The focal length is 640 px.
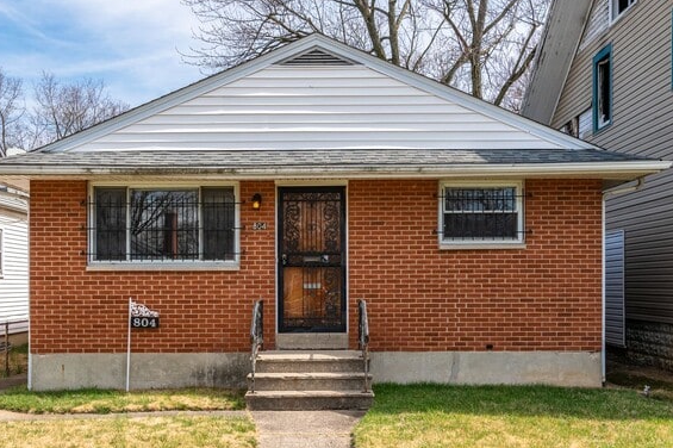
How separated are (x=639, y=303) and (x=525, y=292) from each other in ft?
14.9

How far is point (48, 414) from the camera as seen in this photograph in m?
7.38

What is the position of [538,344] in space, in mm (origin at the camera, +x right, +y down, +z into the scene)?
(2770, 1656, 8833)

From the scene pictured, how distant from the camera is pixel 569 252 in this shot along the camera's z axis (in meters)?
8.94

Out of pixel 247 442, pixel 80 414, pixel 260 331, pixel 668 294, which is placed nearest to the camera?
pixel 247 442

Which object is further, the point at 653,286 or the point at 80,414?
the point at 653,286

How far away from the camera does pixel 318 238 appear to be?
29.6 ft

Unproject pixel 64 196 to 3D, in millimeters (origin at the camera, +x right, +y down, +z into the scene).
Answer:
(-3735, -385, 8704)

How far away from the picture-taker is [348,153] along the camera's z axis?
9.08 metres

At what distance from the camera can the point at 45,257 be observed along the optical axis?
28.3ft

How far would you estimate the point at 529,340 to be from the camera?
885cm

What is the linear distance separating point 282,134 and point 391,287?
2.71 metres

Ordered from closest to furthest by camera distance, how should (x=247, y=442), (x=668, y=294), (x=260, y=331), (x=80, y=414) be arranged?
(x=247, y=442)
(x=80, y=414)
(x=260, y=331)
(x=668, y=294)

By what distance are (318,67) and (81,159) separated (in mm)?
3651

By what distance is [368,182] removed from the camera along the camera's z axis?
8914 mm

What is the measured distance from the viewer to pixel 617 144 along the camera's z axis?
43.0 feet

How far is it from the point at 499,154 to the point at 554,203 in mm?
1022

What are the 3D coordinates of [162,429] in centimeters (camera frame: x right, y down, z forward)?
(-178, 211, 649)

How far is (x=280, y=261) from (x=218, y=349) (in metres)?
1.47

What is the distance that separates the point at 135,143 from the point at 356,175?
10.8 feet

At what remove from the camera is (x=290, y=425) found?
270 inches

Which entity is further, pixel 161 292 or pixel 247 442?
pixel 161 292
